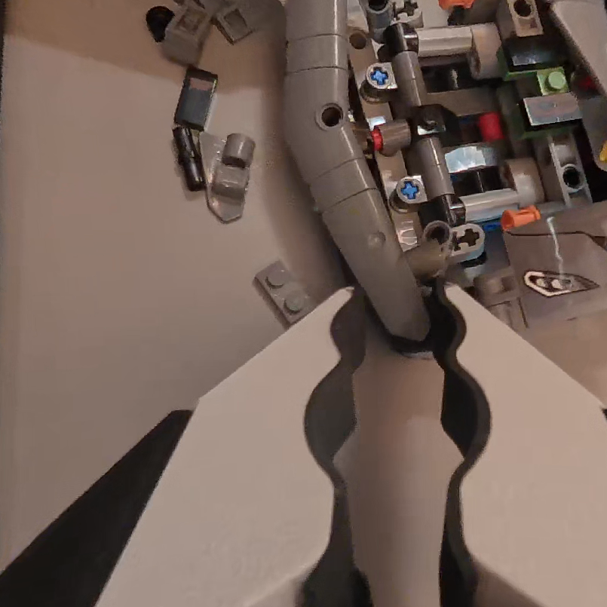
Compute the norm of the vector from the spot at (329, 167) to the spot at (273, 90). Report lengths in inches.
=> ~1.7 inches
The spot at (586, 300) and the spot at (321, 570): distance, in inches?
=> ~3.7 inches
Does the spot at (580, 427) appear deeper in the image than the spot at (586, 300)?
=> nope
